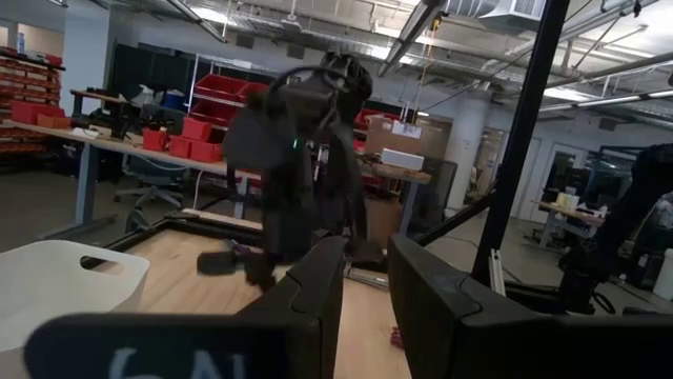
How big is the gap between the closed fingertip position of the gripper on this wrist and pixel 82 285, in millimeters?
467

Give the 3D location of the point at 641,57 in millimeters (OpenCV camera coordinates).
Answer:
(3235, -1439, 3597)

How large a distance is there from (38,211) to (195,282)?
10.374 feet

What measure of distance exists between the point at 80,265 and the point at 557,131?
18.961 ft

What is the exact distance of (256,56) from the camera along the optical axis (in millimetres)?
4870

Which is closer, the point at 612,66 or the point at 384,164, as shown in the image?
the point at 384,164

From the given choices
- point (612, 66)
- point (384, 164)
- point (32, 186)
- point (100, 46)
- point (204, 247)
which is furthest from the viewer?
point (100, 46)

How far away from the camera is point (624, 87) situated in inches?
167.88

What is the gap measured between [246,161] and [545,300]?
784 millimetres

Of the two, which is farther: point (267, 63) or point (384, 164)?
point (267, 63)

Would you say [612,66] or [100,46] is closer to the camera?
[612,66]

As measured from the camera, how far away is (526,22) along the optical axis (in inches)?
119.00

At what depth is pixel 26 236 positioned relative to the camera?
233.5cm

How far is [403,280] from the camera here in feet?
0.290

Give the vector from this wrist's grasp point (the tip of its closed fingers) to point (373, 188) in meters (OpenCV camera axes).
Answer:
(0.261, -0.046, 2.528)

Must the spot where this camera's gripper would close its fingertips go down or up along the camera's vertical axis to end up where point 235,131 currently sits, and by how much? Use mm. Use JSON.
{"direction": "up", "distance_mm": 73}

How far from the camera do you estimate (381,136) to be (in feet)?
8.168

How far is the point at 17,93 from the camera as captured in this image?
11.490 feet

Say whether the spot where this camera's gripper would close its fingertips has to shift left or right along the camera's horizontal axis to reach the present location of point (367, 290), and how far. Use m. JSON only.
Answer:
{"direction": "right", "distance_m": 0.047}

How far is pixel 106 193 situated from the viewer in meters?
3.559

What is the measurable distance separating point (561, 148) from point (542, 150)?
0.877 ft

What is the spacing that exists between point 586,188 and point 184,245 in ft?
18.660

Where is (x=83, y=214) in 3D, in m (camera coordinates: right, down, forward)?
(-2.025, 0.173, 2.675)

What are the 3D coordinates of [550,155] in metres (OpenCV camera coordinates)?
(3.096, -0.543, 4.940)

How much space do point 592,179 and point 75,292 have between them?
594.3 cm

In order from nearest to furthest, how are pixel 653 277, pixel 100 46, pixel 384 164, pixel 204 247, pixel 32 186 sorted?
pixel 204 247
pixel 384 164
pixel 32 186
pixel 653 277
pixel 100 46

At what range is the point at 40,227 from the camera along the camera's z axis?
249.7 cm
